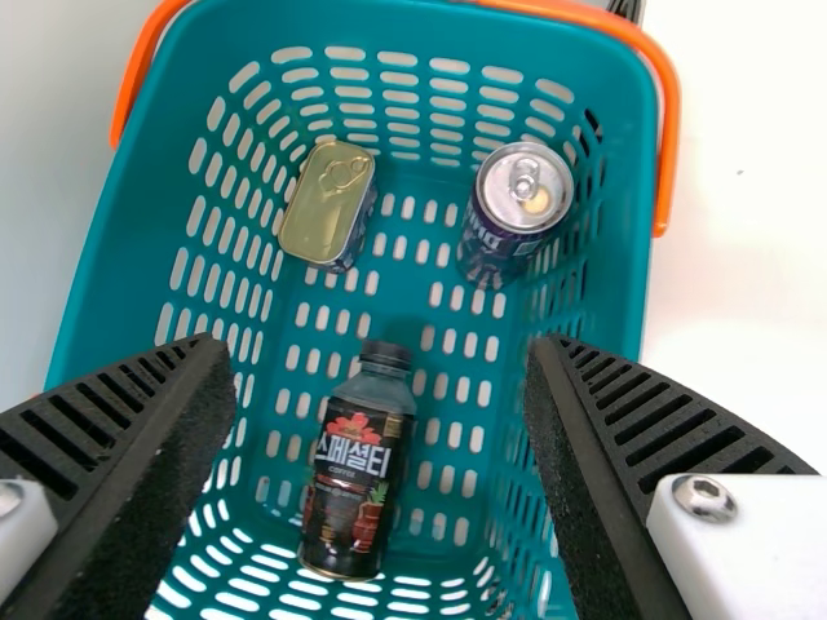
How long is the coffee bottle from one end to the other? Roughly is fine. 16 cm
Tell me how far into the scene the flat tin sits, measured from the camera. Roughly is fine. 39 cm
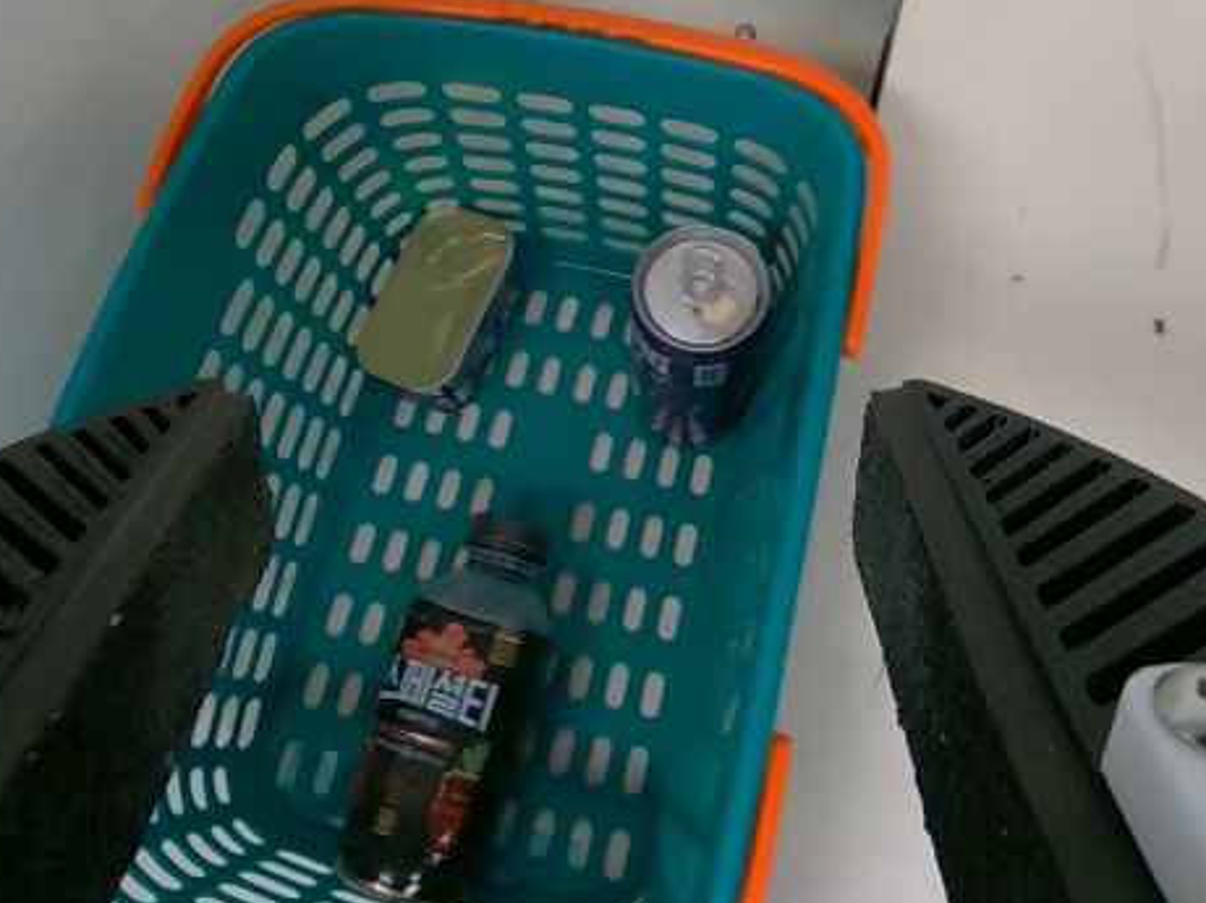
Tell me how far into the scene the bottle sits, measured from the camera. Roughly is fine. 43 cm
